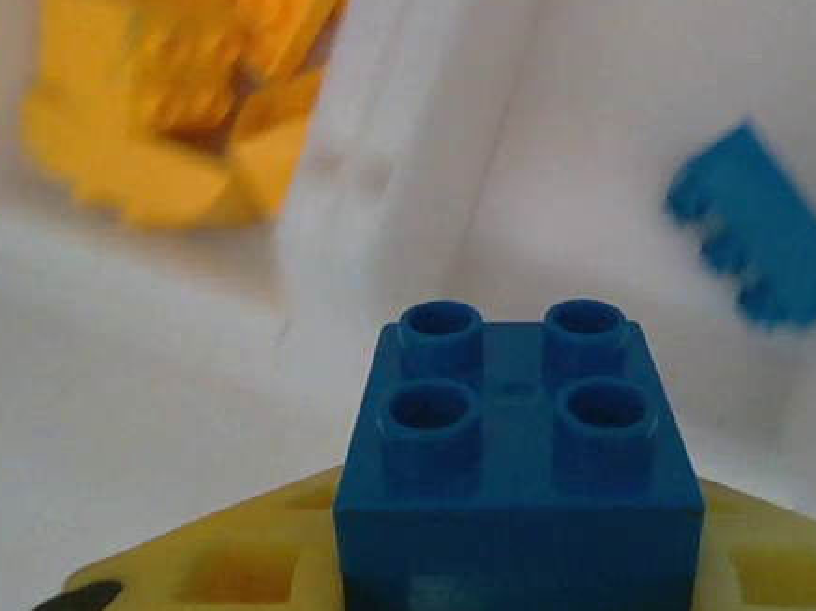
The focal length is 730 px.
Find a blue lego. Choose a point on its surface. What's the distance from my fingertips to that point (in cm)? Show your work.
Where the fingertips would meet: at (515, 505), depth: about 9.4 cm
Blue lego: at (518, 503), depth: about 6.2 cm
Ahead = object depth - fingertip depth = 6.2 - 9.4 = -3.2 cm
Right of the fingertips: about 0.0 cm
Down from the fingertips: about -1.2 cm
Distance = sqrt(ahead^2 + right^2 + down^2) = sqrt((-3.2)^2 + 0.0^2 + (-1.2)^2) = 3.4 cm
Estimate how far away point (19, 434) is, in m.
0.225
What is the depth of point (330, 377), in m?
0.168
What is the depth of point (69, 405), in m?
0.224
